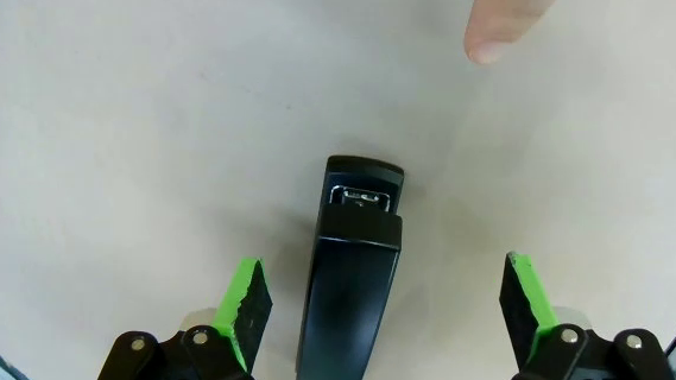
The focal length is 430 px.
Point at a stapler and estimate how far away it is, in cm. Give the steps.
Pixel: (349, 293)
Endpoints: (308, 278), (390, 290)
Size in the image = sqrt((390 - 308)^2 + (290 - 278)^2) = 83 px
True size ≈ 2.8 cm
Distance = focal length * true size / size in the image = 430 * 2.8 / 83 = 14.5 cm
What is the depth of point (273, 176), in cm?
18.2
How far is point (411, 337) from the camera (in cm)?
20.3
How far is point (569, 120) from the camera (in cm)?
18.0
